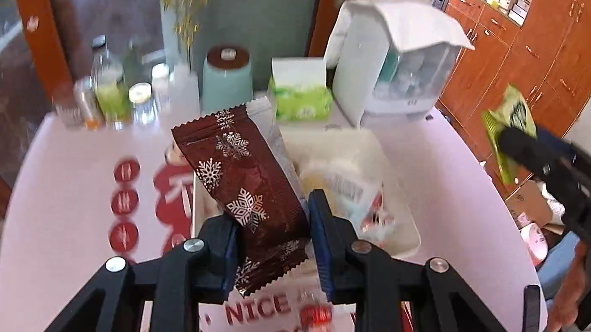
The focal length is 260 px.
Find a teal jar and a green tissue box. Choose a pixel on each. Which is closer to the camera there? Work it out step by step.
Teal jar: at (228, 82), depth ≈ 49.7 cm
Green tissue box: at (301, 94), depth ≈ 55.4 cm
Depths: 49.7 < 55.4
Closer to the camera: teal jar
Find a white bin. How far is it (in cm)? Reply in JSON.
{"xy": [407, 239], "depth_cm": 33.8}
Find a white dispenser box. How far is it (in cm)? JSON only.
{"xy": [398, 65], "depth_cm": 48.3}
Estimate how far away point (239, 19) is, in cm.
53.8
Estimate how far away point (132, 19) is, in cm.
45.5
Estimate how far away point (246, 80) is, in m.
0.521
